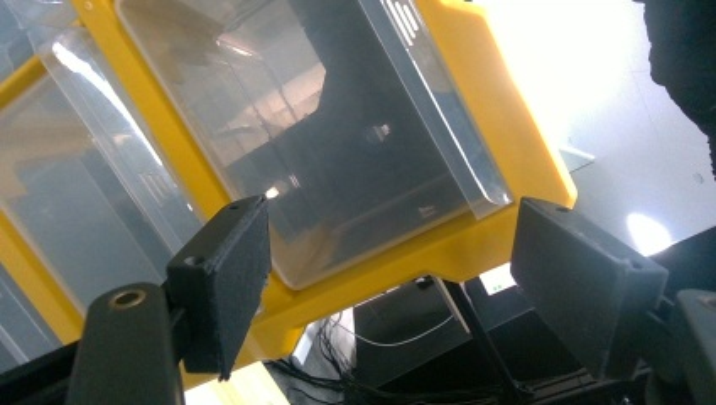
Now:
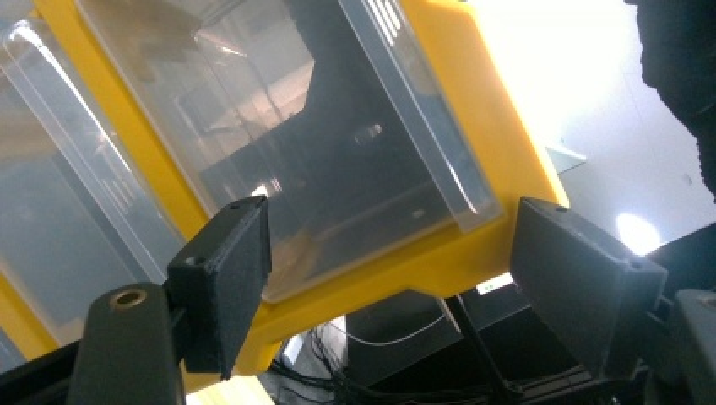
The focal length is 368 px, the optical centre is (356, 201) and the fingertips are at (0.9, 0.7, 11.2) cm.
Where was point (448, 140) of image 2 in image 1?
[462, 133]
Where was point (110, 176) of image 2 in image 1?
[145, 170]
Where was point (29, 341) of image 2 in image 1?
[66, 328]
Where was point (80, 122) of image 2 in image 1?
[118, 121]
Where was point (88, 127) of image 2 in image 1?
[125, 126]
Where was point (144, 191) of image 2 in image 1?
[175, 184]
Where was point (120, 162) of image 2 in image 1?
[153, 158]
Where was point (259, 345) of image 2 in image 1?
[281, 330]
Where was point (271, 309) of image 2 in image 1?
[294, 295]
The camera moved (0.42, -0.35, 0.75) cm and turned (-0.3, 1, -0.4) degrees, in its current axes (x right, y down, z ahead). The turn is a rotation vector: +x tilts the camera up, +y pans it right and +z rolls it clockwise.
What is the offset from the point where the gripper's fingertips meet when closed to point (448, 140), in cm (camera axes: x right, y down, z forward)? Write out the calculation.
Match in image 1: (462, 133)
Lens distortion: small
Without the rotation = (462, 133) rotated by (0.3, -1, 0.4) degrees = (456, 132)
Parallax in x = 456 − 448 = 8 px, too small to triangulate
Estimated depth ≈ 9.7 cm
Right of the camera = (x − centre x) × depth ÷ focal length = (448 − 356) × 9.7 ÷ 368 = 2.4 cm
Down from the camera = (y − centre y) × depth ÷ focal length = (140 − 201) × 9.7 ÷ 368 = -1.6 cm
From the fingertips = (right, down, depth) − fingertips = (2.4, -1.6, 9.7) − (0.9, 0.7, 11.2) = (1.5, -2.3, -1.5) cm
Between the fingers? no
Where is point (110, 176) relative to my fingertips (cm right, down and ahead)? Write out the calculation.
Match in image 1: (145, 170)
Lens distortion: small
Without the rotation = (145, 170) rotated by (0.3, -1, 0.4) degrees = (137, 166)
Parallax in x = 137 − 110 = 27 px
Pixels from centre = 137 − 356 = -219 px
Depth = (focal length × move right − pixels from centre × move ahead) ÷ parallax = (368 × 0.42 − (-219) × 0.75) ÷ 27 = (154.56 − (-164.25)) ÷ 27 = 318.81 ÷ 27 = 11.8 cm
Right of the camera = (x − centre x) × depth ÷ focal length = (110 − 356) × 11.8 ÷ 368 = -7.9 cm
Down from the camera = (y − centre y) × depth ÷ focal length = (176 − 201) × 11.8 ÷ 368 = -0.8 cm
From the fingertips = (right, down, depth) − fingertips = (-7.9, -0.8, 11.8) − (0.9, 0.7, 11.2) = (-8.8, -1.5, 0.6) cm
Between the fingers? no
